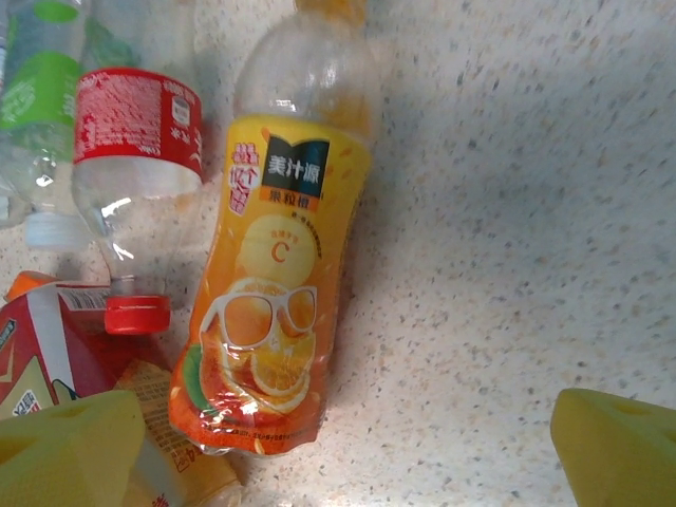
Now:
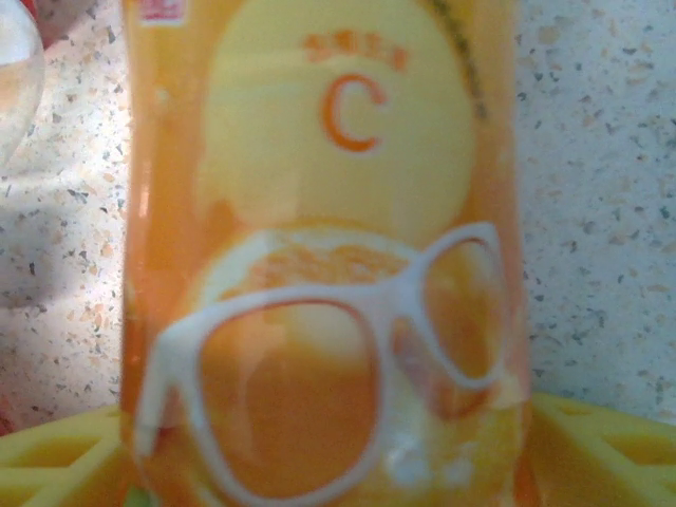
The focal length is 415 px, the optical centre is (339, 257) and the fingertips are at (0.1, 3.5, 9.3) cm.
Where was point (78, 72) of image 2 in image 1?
[214, 199]
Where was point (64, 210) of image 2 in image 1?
[202, 261]
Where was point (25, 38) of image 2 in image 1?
[196, 184]
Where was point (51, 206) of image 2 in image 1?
[197, 259]
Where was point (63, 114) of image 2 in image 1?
[206, 216]
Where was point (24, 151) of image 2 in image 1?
[188, 233]
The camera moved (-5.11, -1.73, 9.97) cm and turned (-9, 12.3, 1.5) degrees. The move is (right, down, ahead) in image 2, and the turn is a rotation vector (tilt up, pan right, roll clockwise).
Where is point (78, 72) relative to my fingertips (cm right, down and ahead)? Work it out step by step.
Match in image 1: (214, 199)
Lens distortion: small
Without the rotation = (214, 199) rotated by (9, -12.3, -1.5) degrees = (99, 126)
Shift in y = 126 - 72 = 54 px
Pixels from centre = 126 - 257 = -131 px
Depth = (focal length · move down - pixels from centre · move ahead) / shift = (415 · (-1.73) - (-131) · 9.97) / 54 = (-717.95 - (-1306.07)) / 54 = 588.12 / 54 = 10.9 cm
Right of the camera = (x - centre x) · depth / focal length = (78 - 339) · 10.9 / 415 = -6.9 cm
Down from the camera = (y - centre y) · depth / focal length = (72 - 257) · 10.9 / 415 = -4.9 cm
Offset = (right, down, depth) - fingertips = (-6.9, -4.9, 10.9) - (0.1, 3.5, 9.3) = (-7.0, -8.4, 1.6) cm
Between the fingers? no
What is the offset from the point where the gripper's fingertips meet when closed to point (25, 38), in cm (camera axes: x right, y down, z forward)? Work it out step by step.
Match in image 1: (196, 184)
Lens distortion: small
Without the rotation = (196, 184) rotated by (9, -12.3, -1.5) degrees = (74, 108)
Shift in y = 108 - 38 = 70 px
Pixels from centre = 108 - 257 = -149 px
Depth = (focal length · move down - pixels from centre · move ahead) / shift = (415 · (-1.73) - (-149) · 9.97) / 70 = (-717.95 - (-1485.53)) / 70 = 767.58 / 70 = 11.0 cm
Right of the camera = (x - centre x) · depth / focal length = (25 - 339) · 11.0 / 415 = -8.3 cm
Down from the camera = (y - centre y) · depth / focal length = (38 - 257) · 11.0 / 415 = -5.8 cm
Offset = (right, down, depth) - fingertips = (-8.3, -5.8, 11.0) - (0.1, 3.5, 9.3) = (-8.4, -9.3, 1.7) cm
Between the fingers? no
